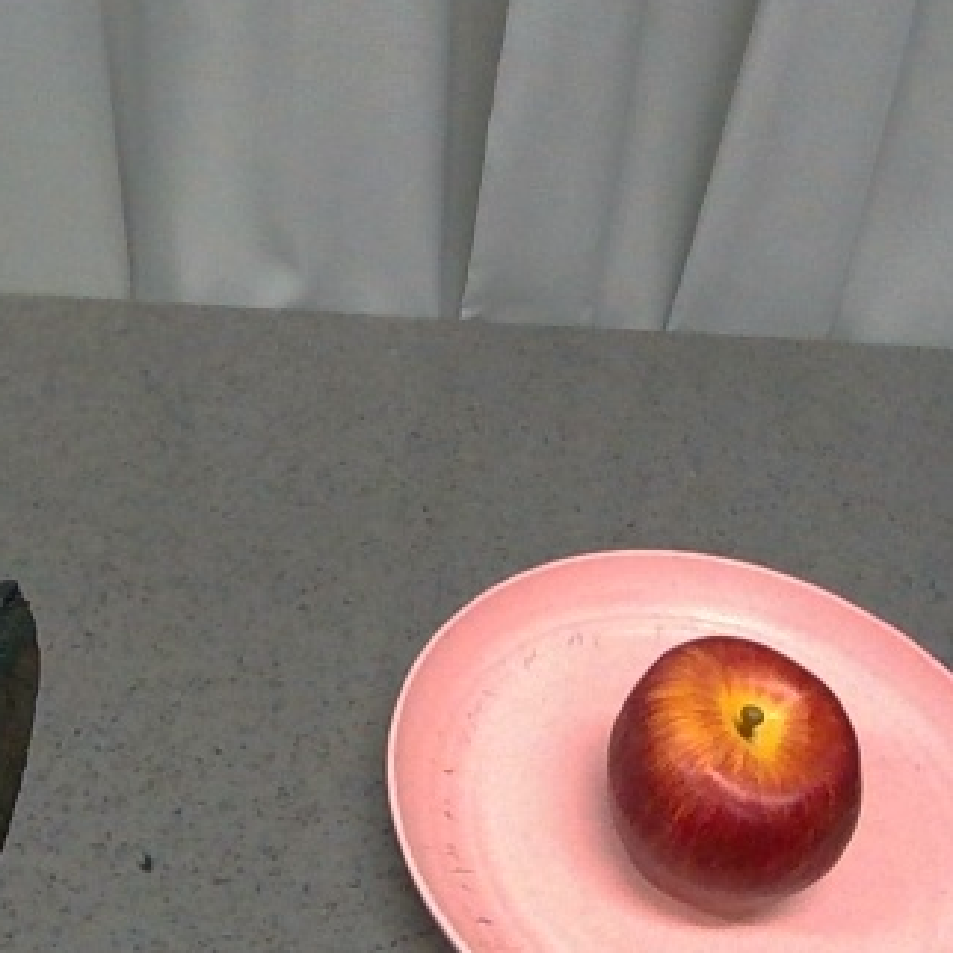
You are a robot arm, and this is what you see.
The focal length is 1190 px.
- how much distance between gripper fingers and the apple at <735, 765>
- 27.6 cm
